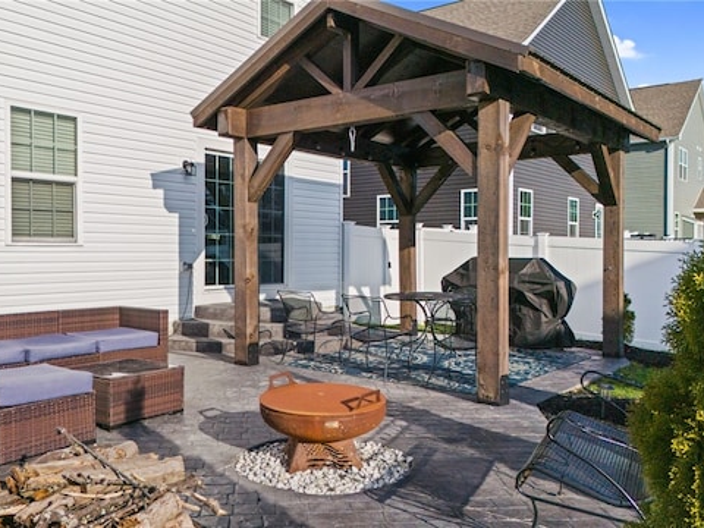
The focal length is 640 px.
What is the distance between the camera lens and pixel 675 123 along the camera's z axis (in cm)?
2206

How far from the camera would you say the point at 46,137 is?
301 inches

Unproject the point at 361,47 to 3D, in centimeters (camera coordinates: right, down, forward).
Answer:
(10, -238, 705)

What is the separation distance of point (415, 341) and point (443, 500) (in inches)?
211

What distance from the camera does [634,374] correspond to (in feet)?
24.1

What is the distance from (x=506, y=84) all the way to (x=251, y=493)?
416 cm

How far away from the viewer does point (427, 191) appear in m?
10.1

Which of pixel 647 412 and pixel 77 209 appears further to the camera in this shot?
pixel 77 209

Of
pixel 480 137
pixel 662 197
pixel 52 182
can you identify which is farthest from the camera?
pixel 662 197

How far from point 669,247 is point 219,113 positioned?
667cm

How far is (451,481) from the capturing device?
384cm

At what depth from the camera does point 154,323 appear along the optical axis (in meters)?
6.33

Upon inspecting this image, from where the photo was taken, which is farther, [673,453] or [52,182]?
[52,182]

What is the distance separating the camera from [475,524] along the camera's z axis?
10.6 ft

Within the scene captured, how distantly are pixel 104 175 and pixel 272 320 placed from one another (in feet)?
9.88

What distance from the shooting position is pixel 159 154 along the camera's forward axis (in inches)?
354

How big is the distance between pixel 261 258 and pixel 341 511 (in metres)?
7.27

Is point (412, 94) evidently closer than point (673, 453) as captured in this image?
No

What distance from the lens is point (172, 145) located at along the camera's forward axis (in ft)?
30.1

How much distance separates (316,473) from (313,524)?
63cm

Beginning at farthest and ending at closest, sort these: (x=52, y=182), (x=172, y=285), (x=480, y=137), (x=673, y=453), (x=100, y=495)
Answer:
(x=172, y=285)
(x=52, y=182)
(x=480, y=137)
(x=100, y=495)
(x=673, y=453)

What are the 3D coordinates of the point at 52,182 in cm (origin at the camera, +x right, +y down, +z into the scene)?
(-370, -101, 768)

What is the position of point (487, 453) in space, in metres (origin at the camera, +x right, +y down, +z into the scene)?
(0.91, 1.28, 4.38)
